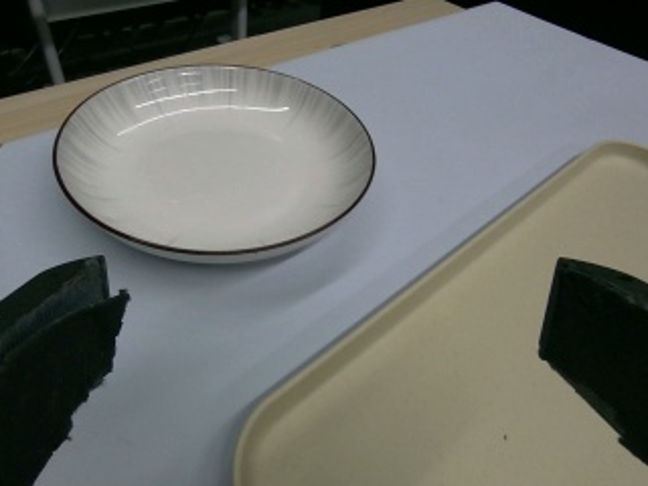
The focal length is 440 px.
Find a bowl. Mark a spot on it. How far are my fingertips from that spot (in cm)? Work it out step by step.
Where the fingertips would meet: at (327, 268), depth ~ 11.2 cm
Bowl: at (213, 163), depth ~ 28.8 cm
Forward = object depth - fingertip depth = 28.8 - 11.2 = 17.6 cm
Right of the fingertips ~ -5.8 cm
Down from the fingertips ~ -5.9 cm
Total distance = sqrt(forward**2 + right**2 + down**2) = sqrt(17.6**2 + (-5.8)**2 + (-5.9)**2) = 19.4 cm
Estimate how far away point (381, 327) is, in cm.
20.8
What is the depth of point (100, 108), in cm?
27.4
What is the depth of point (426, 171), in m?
0.31
